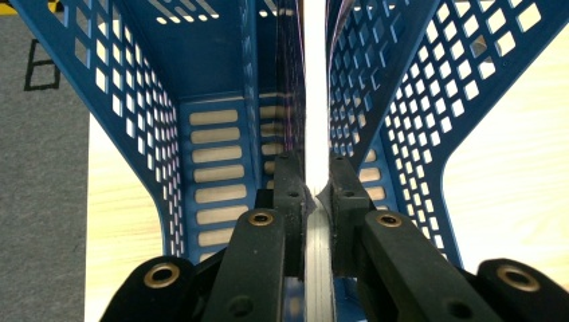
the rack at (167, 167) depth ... 11 in
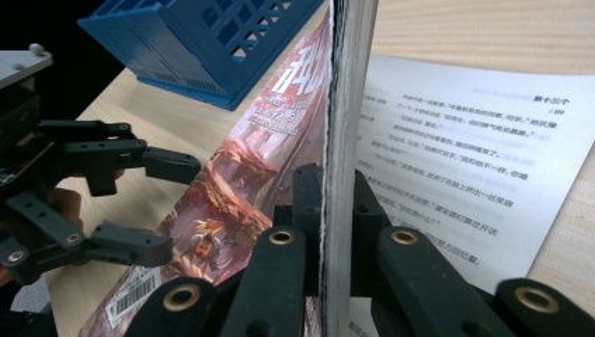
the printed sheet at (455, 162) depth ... 6 in
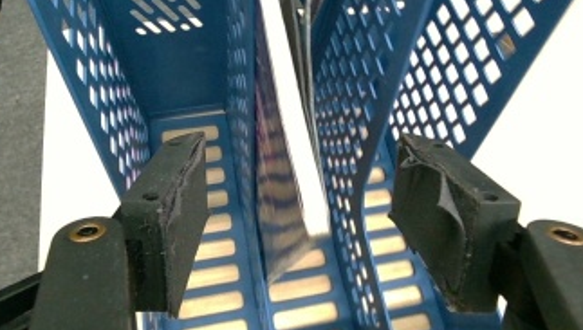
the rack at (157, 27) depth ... 11 in
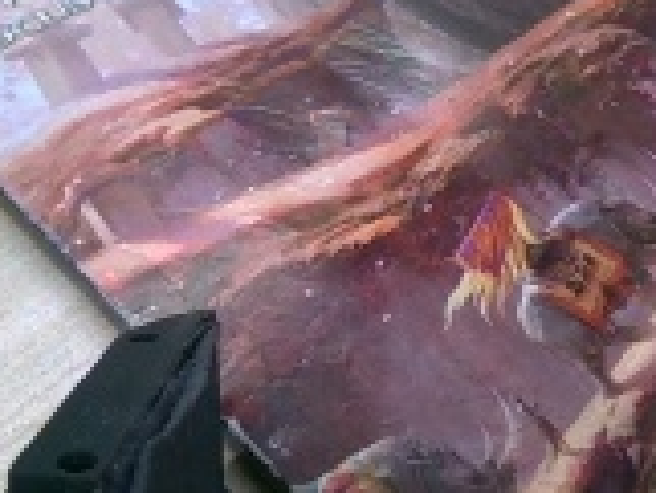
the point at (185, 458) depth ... 3 in
